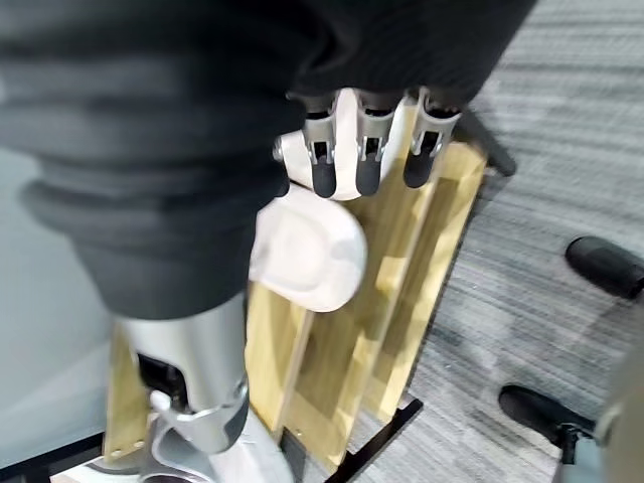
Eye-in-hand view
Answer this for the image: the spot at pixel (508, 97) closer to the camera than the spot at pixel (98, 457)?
No.

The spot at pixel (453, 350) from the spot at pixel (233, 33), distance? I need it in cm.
68.7 cm.

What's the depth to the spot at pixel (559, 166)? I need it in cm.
50.7 cm.

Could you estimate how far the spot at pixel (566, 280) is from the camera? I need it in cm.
51.1 cm.

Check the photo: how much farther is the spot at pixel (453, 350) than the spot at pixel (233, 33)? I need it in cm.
58.1 cm.

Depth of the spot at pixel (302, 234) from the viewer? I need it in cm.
25.8 cm.

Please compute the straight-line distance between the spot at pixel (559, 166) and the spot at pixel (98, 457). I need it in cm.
79.0 cm.

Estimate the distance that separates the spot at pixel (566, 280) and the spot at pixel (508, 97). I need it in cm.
32.3 cm.

